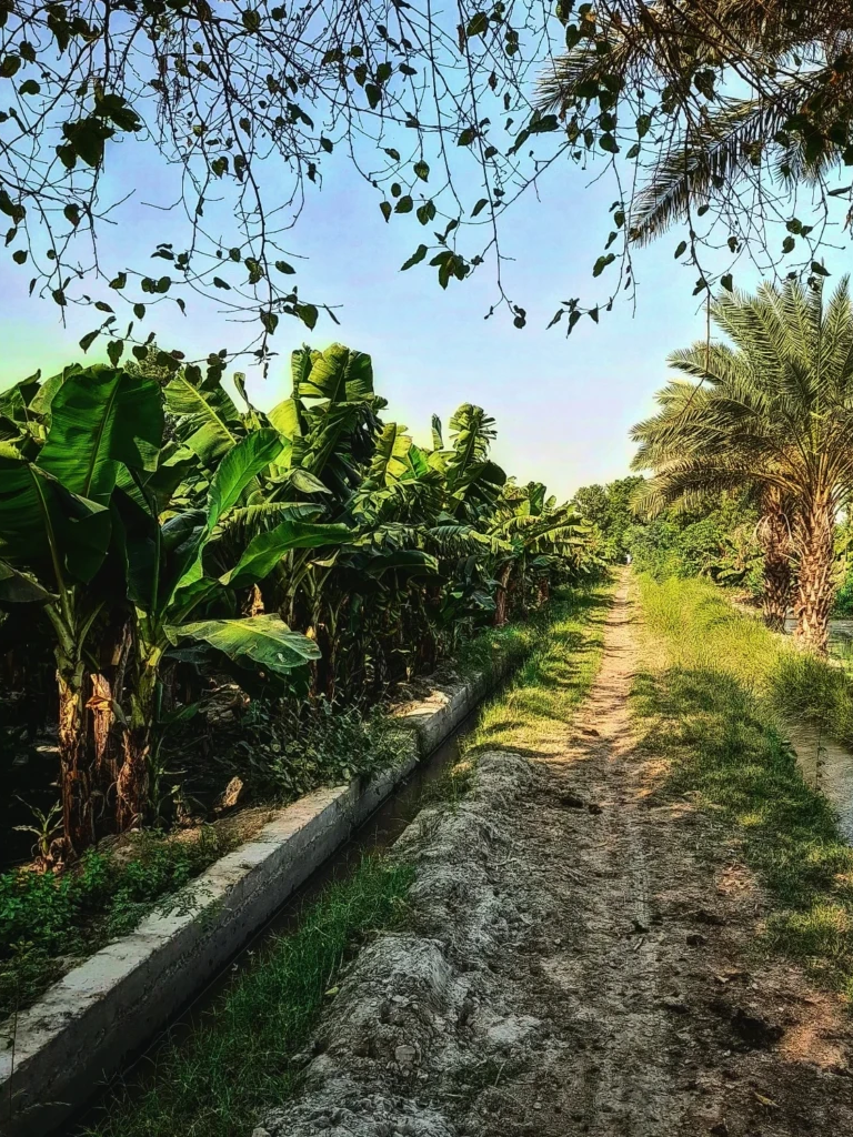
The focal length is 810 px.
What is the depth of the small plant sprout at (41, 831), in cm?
463.7
